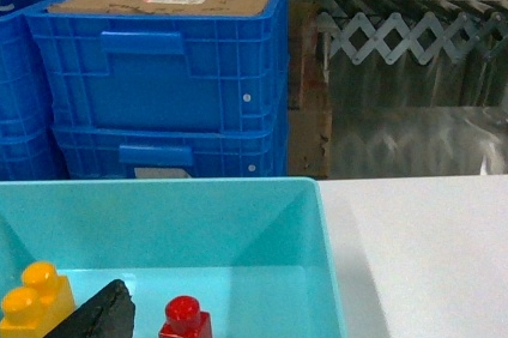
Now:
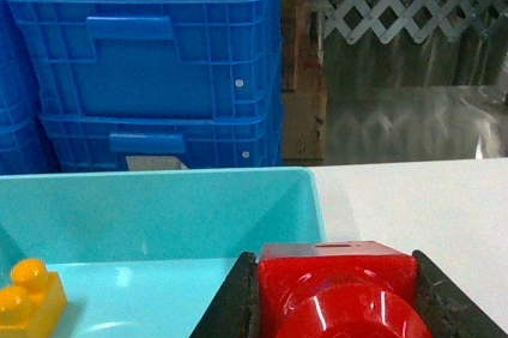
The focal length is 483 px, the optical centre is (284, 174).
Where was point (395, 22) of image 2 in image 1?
[400, 43]
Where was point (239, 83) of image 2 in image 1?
[246, 97]
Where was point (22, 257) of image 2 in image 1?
[32, 260]
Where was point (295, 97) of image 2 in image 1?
[300, 115]
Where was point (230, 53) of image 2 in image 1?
[239, 68]
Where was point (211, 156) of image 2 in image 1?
[218, 169]
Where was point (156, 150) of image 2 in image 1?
[164, 162]
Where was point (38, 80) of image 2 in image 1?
[52, 93]
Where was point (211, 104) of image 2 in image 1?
[219, 118]
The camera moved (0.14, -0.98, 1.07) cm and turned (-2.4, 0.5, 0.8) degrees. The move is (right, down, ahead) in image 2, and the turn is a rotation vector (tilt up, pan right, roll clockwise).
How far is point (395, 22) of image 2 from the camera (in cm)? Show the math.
In image 1: (400, 43)
Lens distortion: small
With the camera's turn undone = (400, 43) rotated by (2.4, -0.5, -0.8) degrees = (395, 20)
Parallax in y = 20 - 22 = -2 px, too small to triangulate
Depth: about 150.8 cm
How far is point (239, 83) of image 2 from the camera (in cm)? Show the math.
In image 1: (246, 97)
Lens distortion: small
With the camera's turn undone = (246, 97) rotated by (2.4, -0.5, -0.8) degrees = (240, 77)
Parallax in y = 77 - 83 = -6 px, too small to triangulate
Depth: about 62.7 cm
